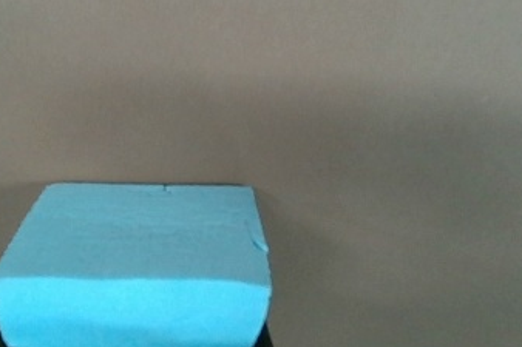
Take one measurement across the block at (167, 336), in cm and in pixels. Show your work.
Real size ≈ 5.7 cm
Edges: (3, 336), (257, 336)
Apparent size = 257 - 3 = 254 px
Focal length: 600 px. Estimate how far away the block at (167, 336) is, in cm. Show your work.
Distance from the camera = focal length · real size / apparent size = 600 · 5.7 / 254 = 13.5 cm
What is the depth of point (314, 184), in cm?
18.4
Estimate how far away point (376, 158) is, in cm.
18.1
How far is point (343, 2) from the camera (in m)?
0.171
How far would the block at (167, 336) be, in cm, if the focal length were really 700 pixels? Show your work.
Distance from the camera = focal length · real size / apparent size = 700 · 5.7 / 254 = 15.7 cm
